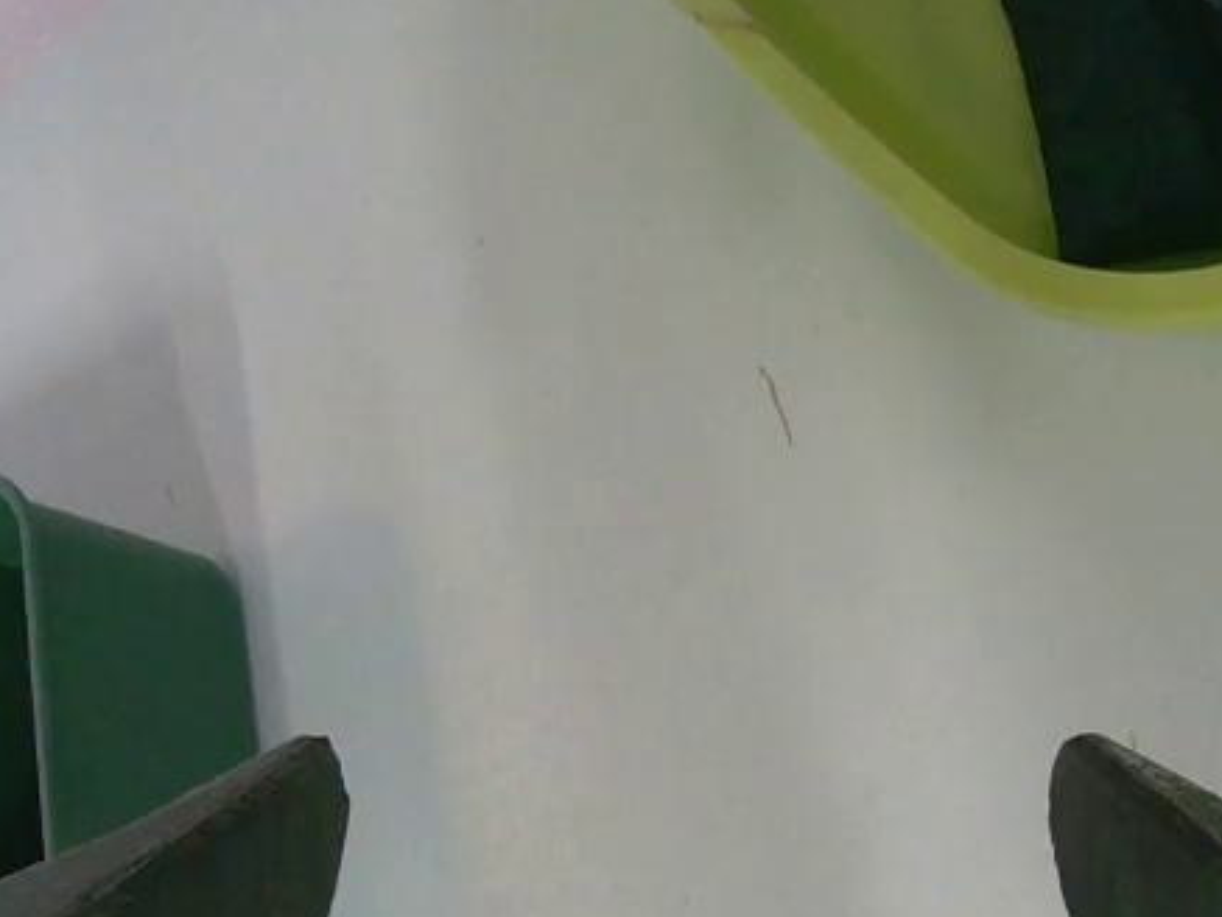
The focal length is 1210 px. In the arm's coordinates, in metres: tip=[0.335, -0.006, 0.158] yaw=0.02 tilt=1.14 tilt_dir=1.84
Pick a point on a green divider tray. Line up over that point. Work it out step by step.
Green divider tray: pixel (79, 616)
Spot straight below the gripper: (1013, 800)
Offset right in the picture ≈ -0.243 m
Offset up in the picture ≈ 0.055 m
Picture right, in the arm's axes = (cos(yaw), sin(yaw)) = (cos(0.02), sin(0.02)) = (1.000, 0.020)
Picture up, in the arm's axes = (-sin(yaw), cos(yaw)) = (-0.020, 1.000)
Move = offset right × picture right + offset up × picture up = -0.243 × (1.000, 0.020) + 0.055 × (-0.020, 1.000) = (-0.244, 0.050) m
Target = tip + move = (0.335, -0.006) + (-0.244, 0.050) = (0.091, 0.044) m
Length of the move = √((-0.244)² + 0.050²) = 0.249 m
Lined up before the move (within 0.02 m)? 0.249 ≥ 0.02, so no
